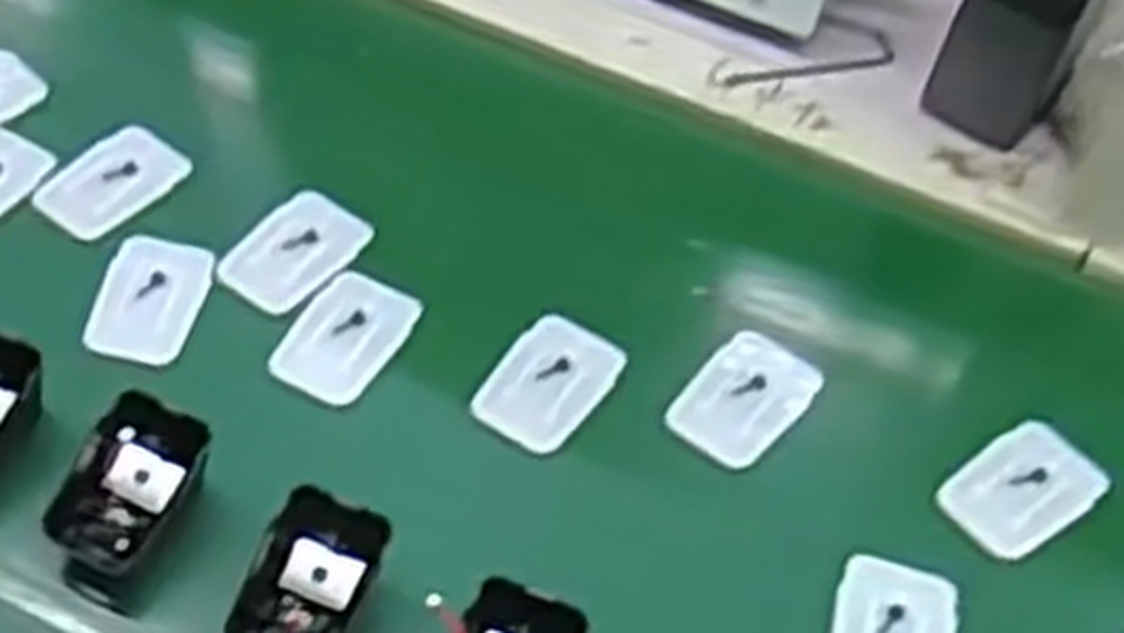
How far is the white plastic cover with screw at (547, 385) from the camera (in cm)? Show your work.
Endpoints: (588, 329), (505, 440)
Actual size ≈ 6.0 cm
Apparent size = √((588 - 505)² + (440 - 329)²) = 139 px
Focal length ≈ 1560 px
Depth = focal length × actual size / apparent size = 1560 × 6.0 / 139 = 67.3 cm
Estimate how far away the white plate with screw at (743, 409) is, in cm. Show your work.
Endpoints: (789, 349), (699, 453)
Actual size ≈ 6.0 cm
Apparent size = √((789 - 699)² + (453 - 349)²) = 138 px
Depth = focal length × actual size / apparent size = 1560 × 6.0 / 138 = 67.8 cm
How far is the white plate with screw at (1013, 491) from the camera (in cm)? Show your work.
Endpoints: (969, 540), (1073, 444)
Actual size ≈ 6.0 cm
Apparent size = √((1073 - 969)² + (540 - 444)²) = 142 px
Depth = focal length × actual size / apparent size = 1560 × 6.0 / 142 = 65.9 cm
